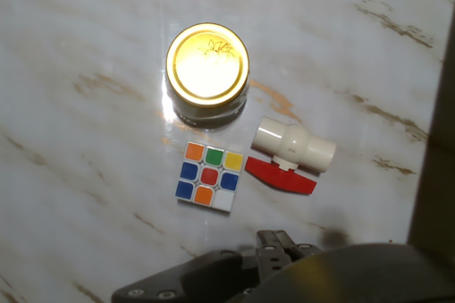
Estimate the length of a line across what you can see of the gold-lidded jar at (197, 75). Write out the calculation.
Physical size ≈ 6.8 cm
Endpoints: (167, 75), (248, 75)
Size in the image = 248 - 167 = 81 px
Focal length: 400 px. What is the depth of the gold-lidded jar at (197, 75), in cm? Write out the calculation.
Distance = focal length * physical size / size in the image = 400 * 6.8 / 81 = 33.6 cm
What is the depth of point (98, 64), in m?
0.430
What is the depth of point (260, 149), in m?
0.424
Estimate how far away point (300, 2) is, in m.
0.431
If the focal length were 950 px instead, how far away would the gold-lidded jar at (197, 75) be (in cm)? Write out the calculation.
Distance = focal length * physical size / size in the image = 950 * 6.8 / 81 = 79.8 cm
